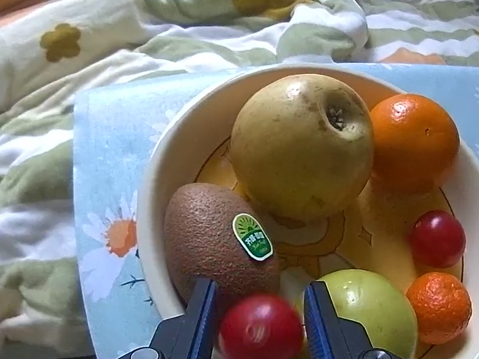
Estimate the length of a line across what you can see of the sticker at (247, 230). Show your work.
True size ≈ 2.1 cm
Edge pixels: (237, 214), (266, 259)
Size in pixels = sqrt((266 - 237)^2 + (259 - 214)^2) = 54 px
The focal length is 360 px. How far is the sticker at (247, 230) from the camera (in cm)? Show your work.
Distance = focal length * true size / size in pixels = 360 * 2.1 / 54 = 14.0 cm
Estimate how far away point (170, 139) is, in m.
0.165
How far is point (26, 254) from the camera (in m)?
0.315
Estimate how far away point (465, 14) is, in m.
0.719
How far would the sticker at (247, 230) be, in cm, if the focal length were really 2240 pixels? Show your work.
Distance = focal length * true size / size in pixels = 2240 * 2.1 / 54 = 87.1 cm
